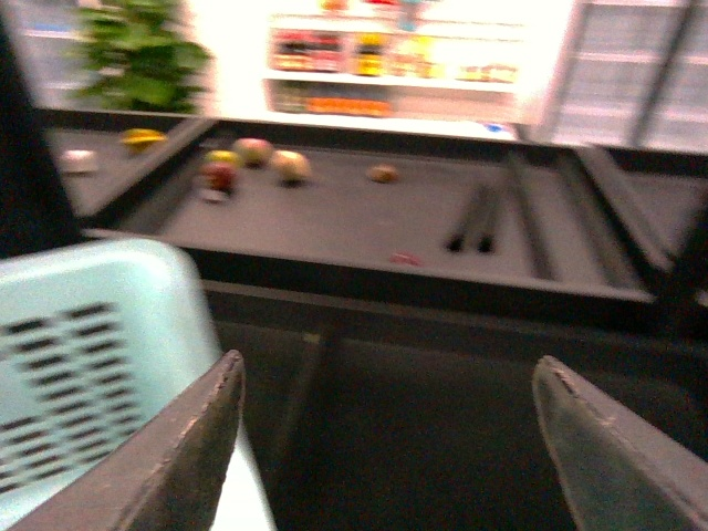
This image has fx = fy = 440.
The spot at pixel (91, 408) appears at a camera distance of 31.0 cm.
The spot at pixel (653, 474) is at a depth of 6.6 cm.
The picture puts the spot at pixel (11, 378) at a depth of 27.4 cm.
